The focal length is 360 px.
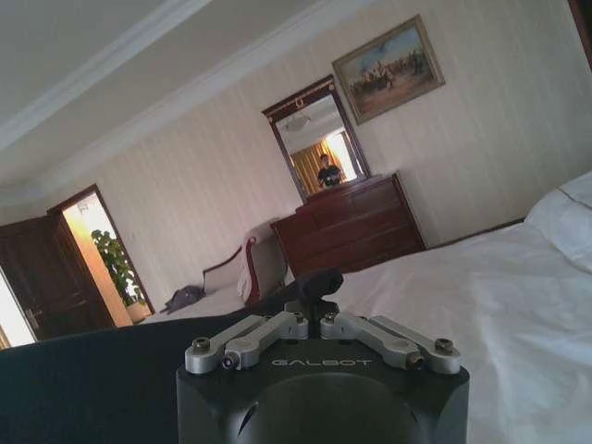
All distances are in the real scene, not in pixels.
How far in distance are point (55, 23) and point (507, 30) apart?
10.605ft

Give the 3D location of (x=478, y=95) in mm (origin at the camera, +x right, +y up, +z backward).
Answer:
(1542, 1068, -2956)

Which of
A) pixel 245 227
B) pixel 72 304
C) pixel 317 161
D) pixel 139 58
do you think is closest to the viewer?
pixel 139 58

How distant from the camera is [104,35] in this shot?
100.00 inches

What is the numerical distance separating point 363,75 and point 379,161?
2.521 ft

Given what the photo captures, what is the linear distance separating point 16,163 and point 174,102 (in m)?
1.788

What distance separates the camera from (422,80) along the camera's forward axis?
3.052 meters

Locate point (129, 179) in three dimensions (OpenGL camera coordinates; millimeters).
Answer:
(-1869, 523, -4166)

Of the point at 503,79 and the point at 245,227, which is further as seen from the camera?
the point at 245,227

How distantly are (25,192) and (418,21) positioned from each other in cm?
475.1

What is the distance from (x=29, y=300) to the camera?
4030 millimetres

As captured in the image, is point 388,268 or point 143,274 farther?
point 143,274

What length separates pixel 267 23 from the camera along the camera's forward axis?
10.203ft

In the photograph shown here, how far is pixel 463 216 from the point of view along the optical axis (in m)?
3.181

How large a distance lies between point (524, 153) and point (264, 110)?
2.287 metres

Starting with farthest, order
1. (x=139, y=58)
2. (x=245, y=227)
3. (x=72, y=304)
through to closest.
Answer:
(x=72, y=304), (x=245, y=227), (x=139, y=58)

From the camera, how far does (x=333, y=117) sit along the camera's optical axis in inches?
129.72

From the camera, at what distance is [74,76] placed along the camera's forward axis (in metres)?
2.862

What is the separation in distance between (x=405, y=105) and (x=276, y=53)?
4.256 feet

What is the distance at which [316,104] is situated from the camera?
130.32 inches

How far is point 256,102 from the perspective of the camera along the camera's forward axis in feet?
11.587

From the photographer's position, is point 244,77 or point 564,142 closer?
point 564,142

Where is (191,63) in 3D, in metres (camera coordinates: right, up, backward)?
(-0.904, 1.456, -3.232)
